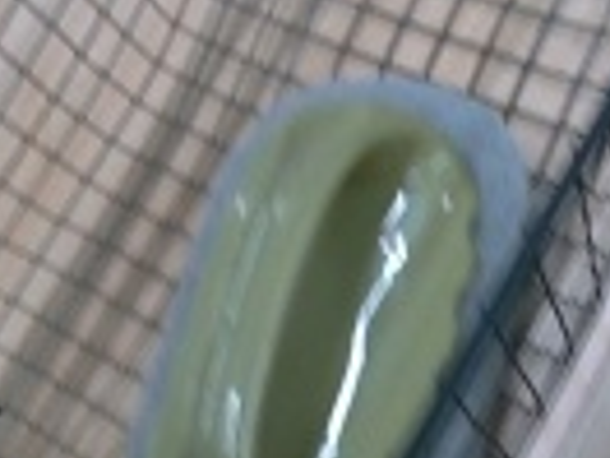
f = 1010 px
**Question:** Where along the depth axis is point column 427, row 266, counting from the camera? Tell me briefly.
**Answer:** Looks like 21.4 centimetres.

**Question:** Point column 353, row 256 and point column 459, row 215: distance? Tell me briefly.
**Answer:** About 2.6 centimetres apart.

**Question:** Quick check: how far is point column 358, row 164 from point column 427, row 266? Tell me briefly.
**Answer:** Roughly 2.6 centimetres.

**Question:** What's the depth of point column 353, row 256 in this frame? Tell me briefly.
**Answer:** 21.0 centimetres, roughly.

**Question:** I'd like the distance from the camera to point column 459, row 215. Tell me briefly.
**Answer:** 21.8 centimetres, roughly.

